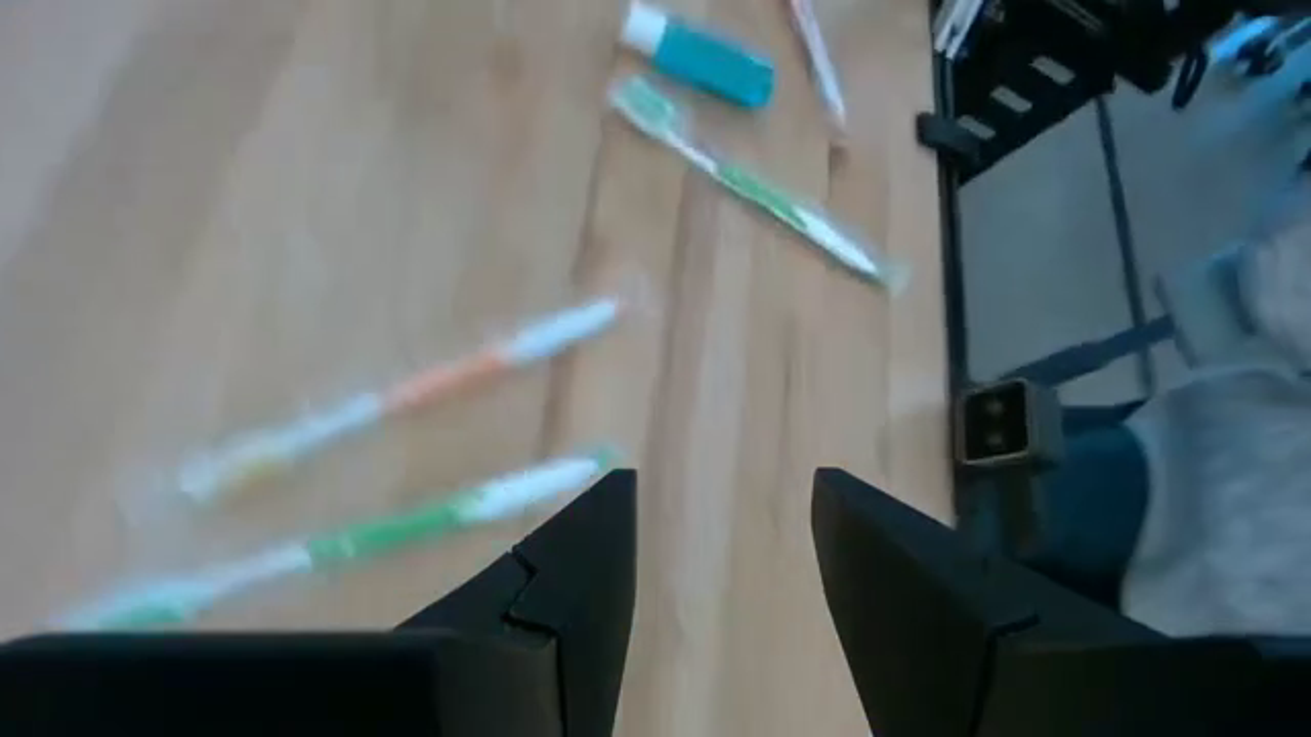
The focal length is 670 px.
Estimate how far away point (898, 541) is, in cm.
7.7
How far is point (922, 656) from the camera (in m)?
0.070
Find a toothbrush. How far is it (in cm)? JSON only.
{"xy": [267, 451], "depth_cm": 22.7}
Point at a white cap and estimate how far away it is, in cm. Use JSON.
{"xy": [636, 39], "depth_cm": 35.1}
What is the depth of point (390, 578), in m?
0.232
